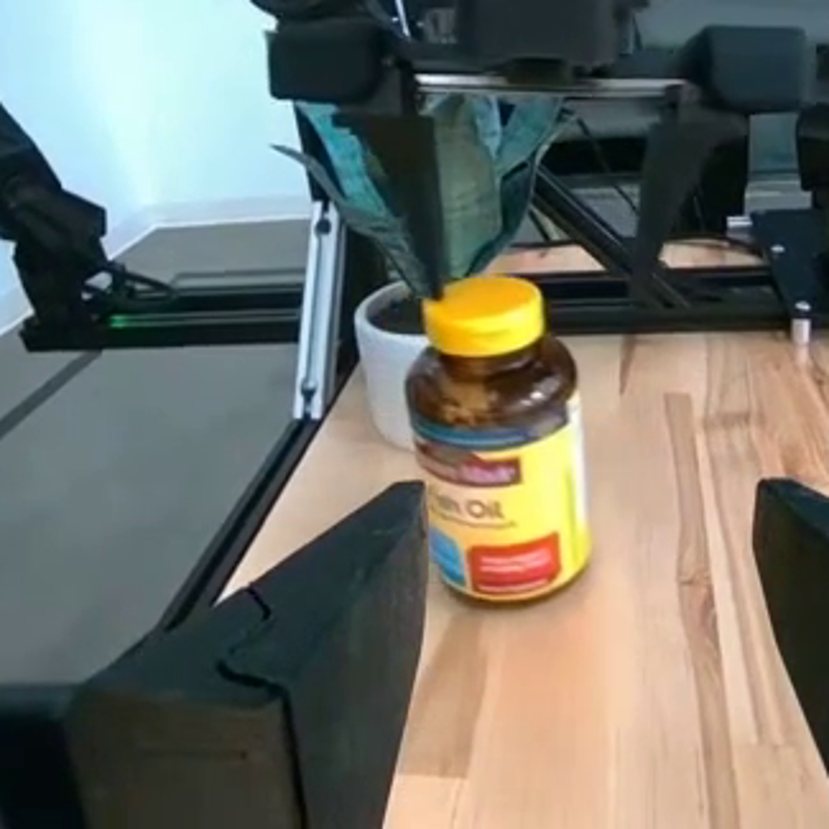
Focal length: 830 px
The gripper's remaining advance to be level with the amber bottle at (506, 442) is 19 centimeters.
Measured left/right from the fingertips, the amber bottle at (506, 442) sits 2 centimeters left.
